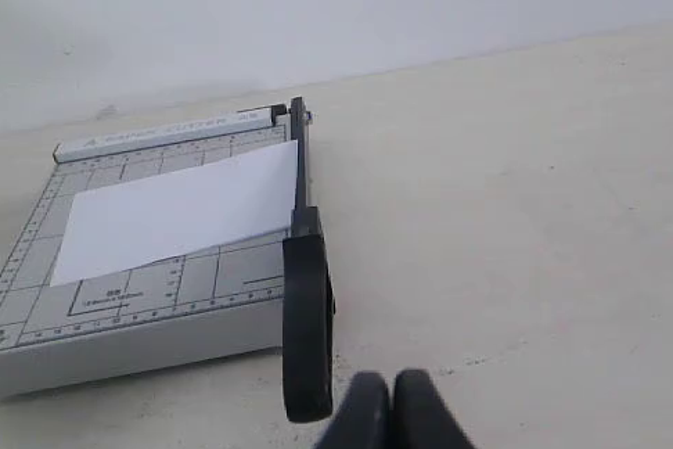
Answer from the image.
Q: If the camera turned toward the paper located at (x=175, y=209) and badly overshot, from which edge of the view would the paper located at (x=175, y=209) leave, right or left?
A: Right.
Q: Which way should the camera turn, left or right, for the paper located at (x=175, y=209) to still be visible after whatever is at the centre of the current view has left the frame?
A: Left.
